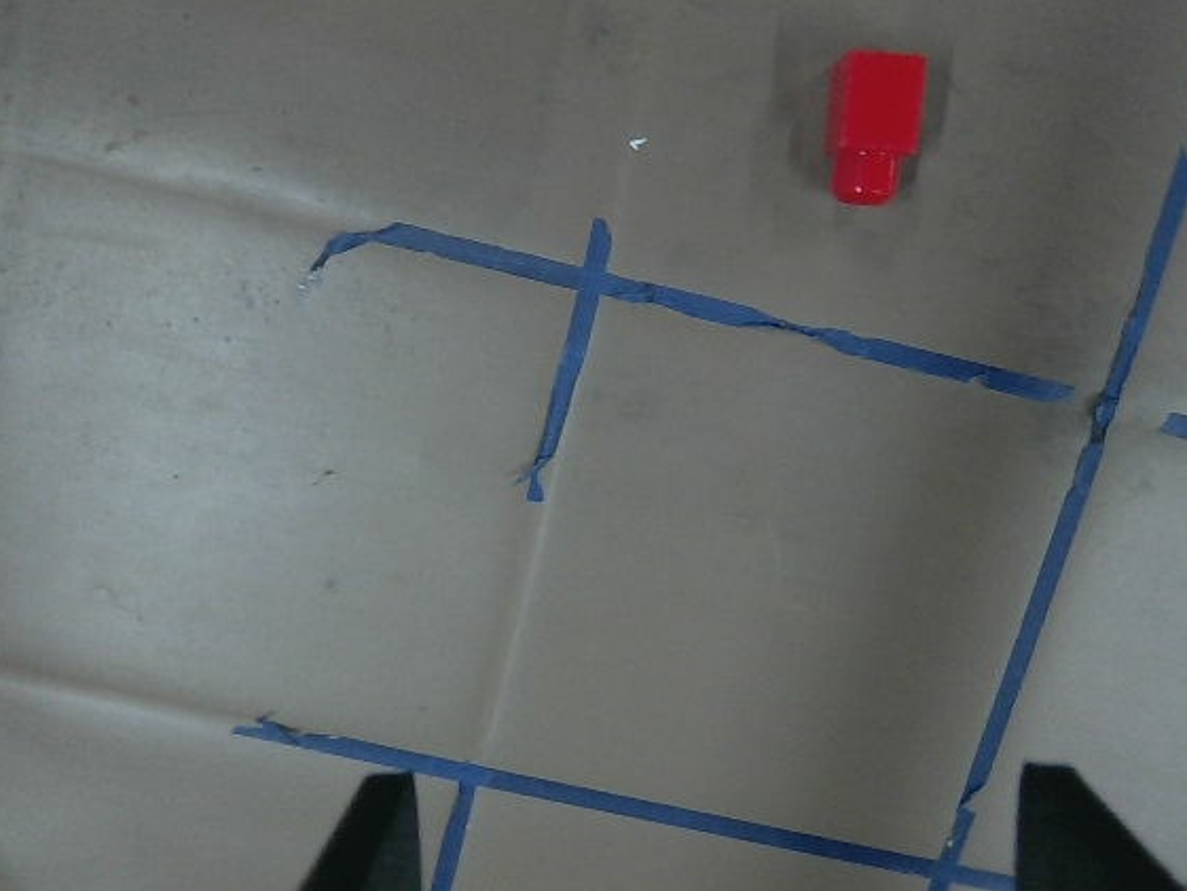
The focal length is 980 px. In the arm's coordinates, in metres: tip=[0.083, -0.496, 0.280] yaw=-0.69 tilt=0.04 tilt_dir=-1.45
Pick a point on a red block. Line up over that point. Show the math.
Red block: at (877, 85)
Going straight down, the gripper lands at: (650, 478)
Gap right in the picture ≈ 0.089 m
Gap up in the picture ≈ 0.161 m
Picture right, in the arm's axes = (cos(yaw), sin(yaw)) = (cos(-0.69), sin(-0.69)) = (0.771, -0.637)
Picture up, in the arm's axes = (-sin(yaw), cos(yaw)) = (0.637, 0.771)
Move = gap right × picture right + gap up × picture up = 0.089 × (0.771, -0.637) + 0.161 × (0.637, 0.771) = (0.171, 0.067) m
Goal = tip + move = (0.083, -0.496) + (0.171, 0.067) = (0.254, -0.429) m
Length of the move = √(0.171² + 0.067²) = 0.184 m
Lined up before the move (within 0.02 m)? 0.184 ≥ 0.02, so no
